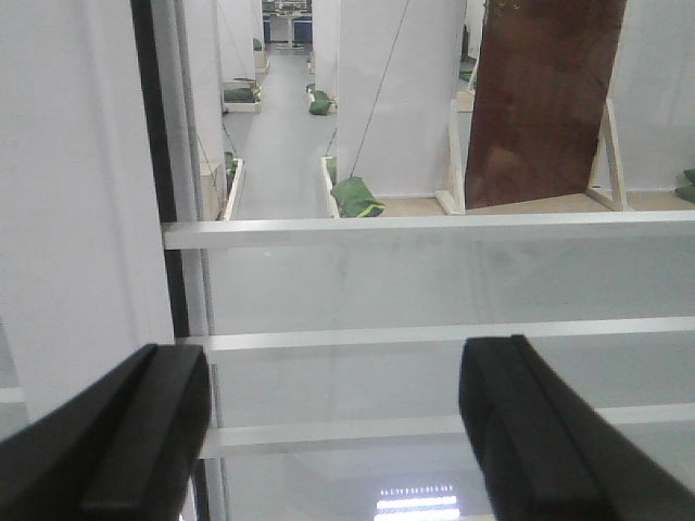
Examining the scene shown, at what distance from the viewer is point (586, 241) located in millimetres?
292

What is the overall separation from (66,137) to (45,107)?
1.6 cm

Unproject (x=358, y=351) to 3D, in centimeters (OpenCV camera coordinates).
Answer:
(1.3, 6.4, 31.3)

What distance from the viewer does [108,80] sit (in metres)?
0.251

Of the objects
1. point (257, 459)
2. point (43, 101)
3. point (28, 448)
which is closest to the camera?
point (28, 448)

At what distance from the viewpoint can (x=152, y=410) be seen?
3.64 inches

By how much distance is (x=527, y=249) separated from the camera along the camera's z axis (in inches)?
11.47

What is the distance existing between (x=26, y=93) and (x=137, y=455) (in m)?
0.234

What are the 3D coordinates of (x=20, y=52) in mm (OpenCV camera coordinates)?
(-140, -84, 236)

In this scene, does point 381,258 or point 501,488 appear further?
point 381,258

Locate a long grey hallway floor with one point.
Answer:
(277, 130)

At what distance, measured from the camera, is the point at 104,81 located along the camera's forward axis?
0.251 metres

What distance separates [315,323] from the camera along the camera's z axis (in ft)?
1.004

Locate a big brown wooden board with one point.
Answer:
(543, 104)

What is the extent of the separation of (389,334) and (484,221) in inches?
3.66

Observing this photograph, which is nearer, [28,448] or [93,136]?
[28,448]

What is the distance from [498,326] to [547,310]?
0.096 feet

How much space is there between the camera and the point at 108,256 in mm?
261

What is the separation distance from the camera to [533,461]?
79mm
